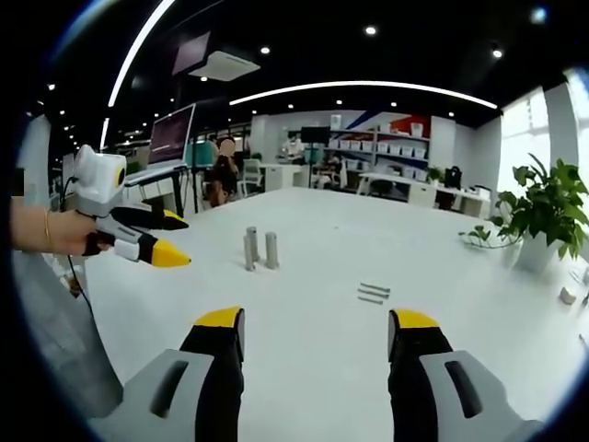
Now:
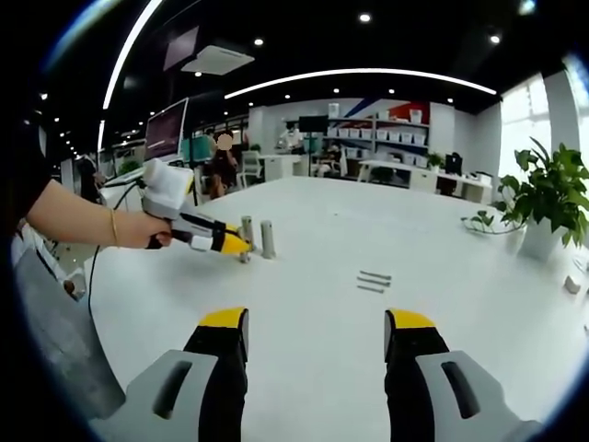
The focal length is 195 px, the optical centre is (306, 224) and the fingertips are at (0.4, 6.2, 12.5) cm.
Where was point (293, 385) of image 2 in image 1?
[292, 389]
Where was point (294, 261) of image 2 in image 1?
[297, 272]
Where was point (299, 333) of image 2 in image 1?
[300, 341]
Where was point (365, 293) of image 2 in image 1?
[365, 304]
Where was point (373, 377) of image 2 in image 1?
[372, 383]
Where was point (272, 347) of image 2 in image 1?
[273, 353]
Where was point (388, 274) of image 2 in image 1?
[387, 287]
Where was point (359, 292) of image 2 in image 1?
[359, 303]
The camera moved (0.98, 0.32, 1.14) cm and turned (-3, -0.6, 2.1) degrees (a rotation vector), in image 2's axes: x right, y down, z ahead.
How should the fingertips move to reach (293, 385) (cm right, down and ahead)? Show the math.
Same point in image 1: (292, 389)
Lens distortion: too large to triangulate
Depth: about 13.3 cm
Right of the camera: about -1.3 cm
Down from the camera: about 14.7 cm
Offset = (right, down, depth) - fingertips = (-1.3, 14.7, 13.3) - (0.4, 6.2, 12.5) = (-1.7, 8.5, 0.8) cm
Between the fingers? no
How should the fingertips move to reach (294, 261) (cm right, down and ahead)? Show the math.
Same point in image 1: (297, 272)
Lens distortion: small
Without the rotation = (297, 272) rotated by (3, 0.6, -2.1) degrees = (301, 262)
Shift in x = 301 - 294 = 7 px, too small to triangulate
Depth: about 33.2 cm
Right of the camera = (x - centre x) * depth / focal length = (294 - 306) * 33.2 / 195 = -2.0 cm
Down from the camera = (y - centre y) * depth / focal length = (261 - 224) * 33.2 / 195 = 6.3 cm
Offset = (right, down, depth) - fingertips = (-2.0, 6.3, 33.2) - (0.4, 6.2, 12.5) = (-2.4, 0.1, 20.7) cm
Between the fingers? no
